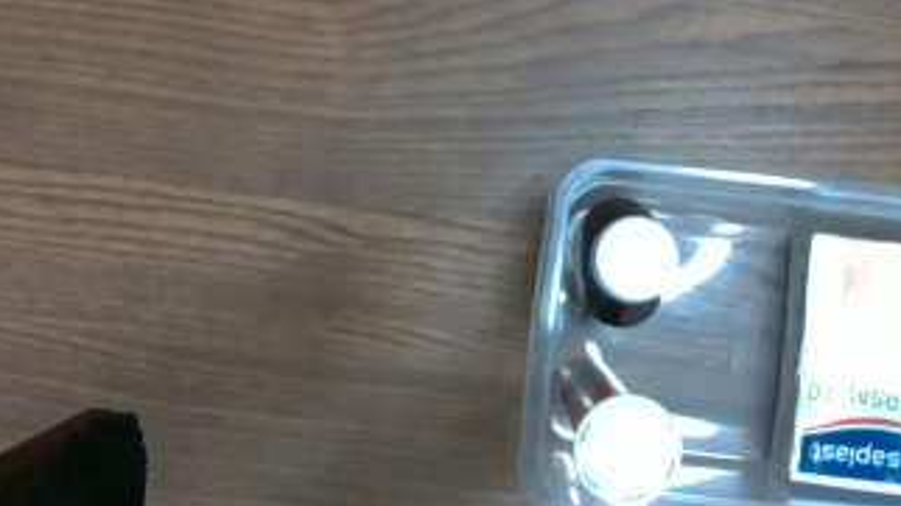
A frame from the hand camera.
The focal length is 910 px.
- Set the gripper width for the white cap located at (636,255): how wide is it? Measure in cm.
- 3.0 centimeters
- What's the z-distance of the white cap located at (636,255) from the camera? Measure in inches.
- 12.5 inches
